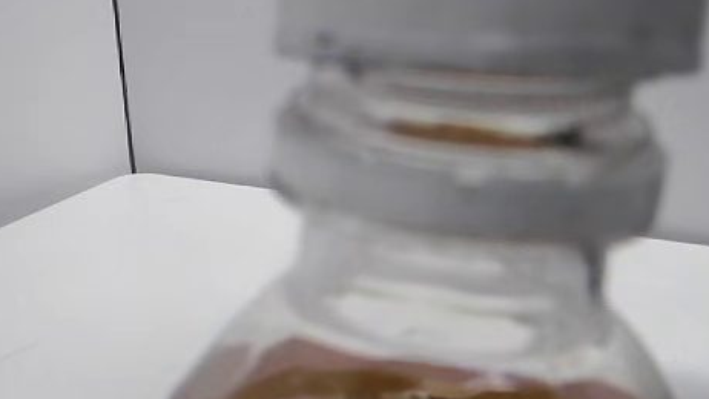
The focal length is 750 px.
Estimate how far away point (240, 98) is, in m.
0.667
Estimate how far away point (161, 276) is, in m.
0.512
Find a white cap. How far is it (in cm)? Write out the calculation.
Position in the image: (490, 23)
Edge pixels: (277, 25), (703, 25)
Size in pixels = 703 - 277 = 426 px
True size: about 33.1 cm
Distance = focal length * true size / size in pixels = 750 * 33.1 / 426 = 58.3 cm
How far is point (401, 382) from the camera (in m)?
0.389
